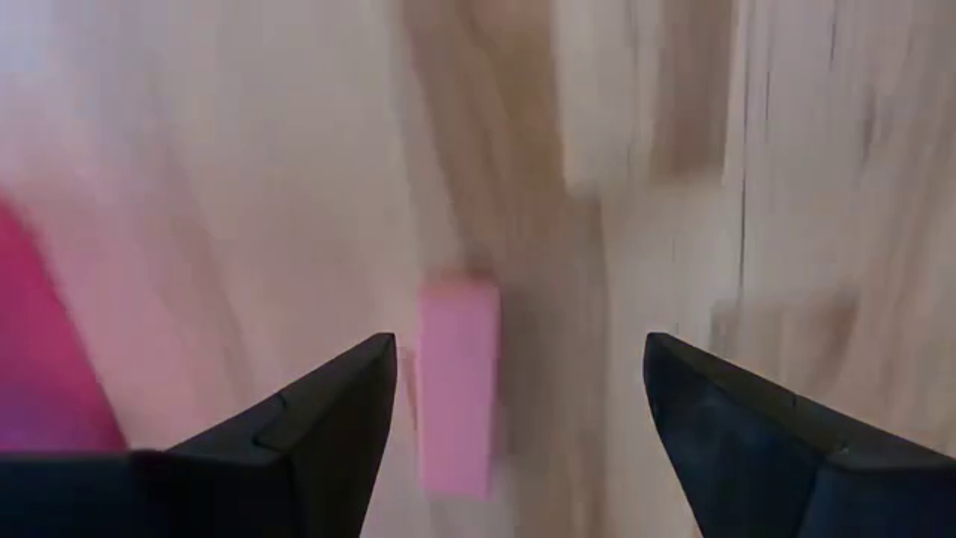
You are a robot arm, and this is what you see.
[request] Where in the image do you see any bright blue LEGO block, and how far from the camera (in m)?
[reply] I can't find the bright blue LEGO block in this picture.
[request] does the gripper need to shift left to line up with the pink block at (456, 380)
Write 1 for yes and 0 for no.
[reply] 1
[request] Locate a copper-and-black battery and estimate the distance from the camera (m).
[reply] No copper-and-black battery in view, so I can't say.
